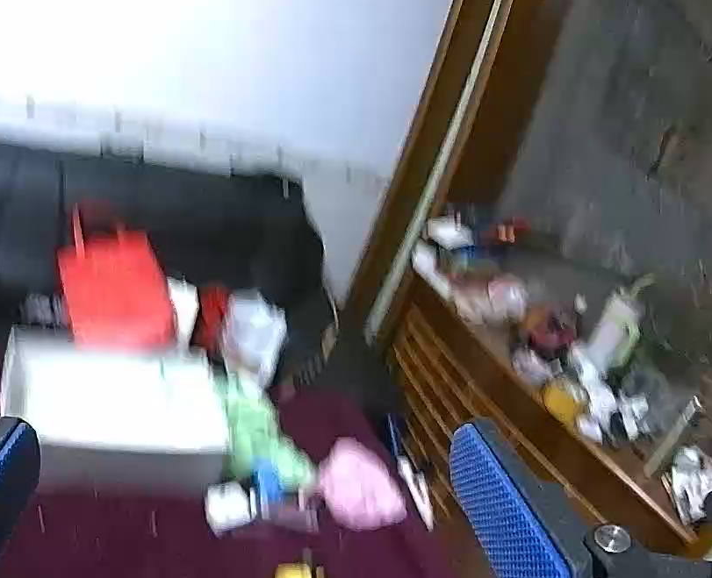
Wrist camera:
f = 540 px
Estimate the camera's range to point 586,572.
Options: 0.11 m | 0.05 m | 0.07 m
0.07 m
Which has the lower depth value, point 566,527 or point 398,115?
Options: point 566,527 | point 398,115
point 566,527
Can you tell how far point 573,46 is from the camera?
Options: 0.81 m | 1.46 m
1.46 m
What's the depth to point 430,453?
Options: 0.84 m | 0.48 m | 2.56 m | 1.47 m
1.47 m
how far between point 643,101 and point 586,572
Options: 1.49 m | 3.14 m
1.49 m
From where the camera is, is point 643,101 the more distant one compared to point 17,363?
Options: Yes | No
Yes
